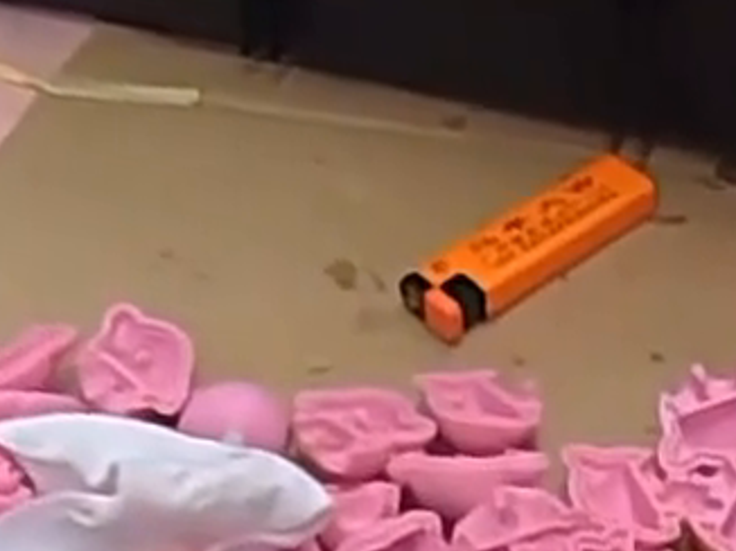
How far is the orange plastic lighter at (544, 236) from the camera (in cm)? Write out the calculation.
Edges: (416, 318), (649, 172)
Real span ≈ 7.8 cm
Span in the image = √((649 - 416)² + (318 - 172)²) = 275 px
Focal length ≈ 1670 px
Distance = focal length · real span / span in the image = 1670 · 7.8 / 275 = 47.4 cm
